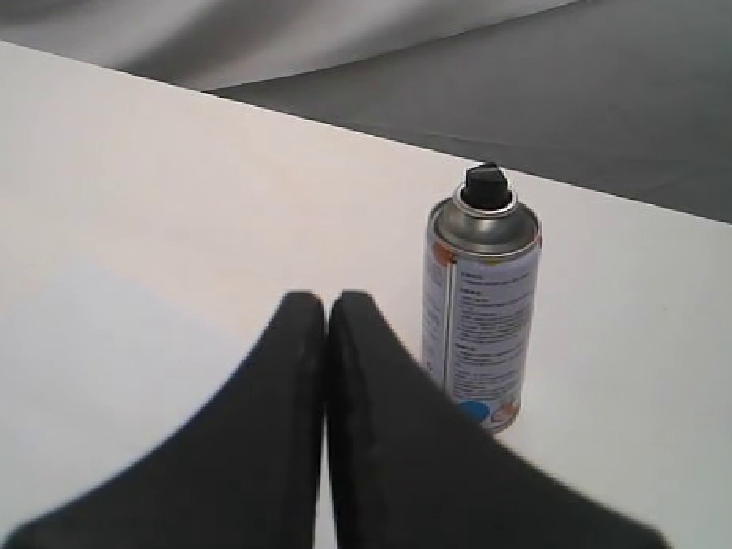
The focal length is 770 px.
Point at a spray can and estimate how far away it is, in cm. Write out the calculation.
Location: (479, 315)
Edge pixels: (425, 293), (533, 300)
Size in pixels = sqrt((533 - 425)^2 + (300 - 293)^2) = 108 px
True size ≈ 5.9 cm
Distance from the camera = focal length * true size / size in pixels = 770 * 5.9 / 108 = 42.1 cm
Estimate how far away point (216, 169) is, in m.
0.757
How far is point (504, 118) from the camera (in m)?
1.077
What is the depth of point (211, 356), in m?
0.533
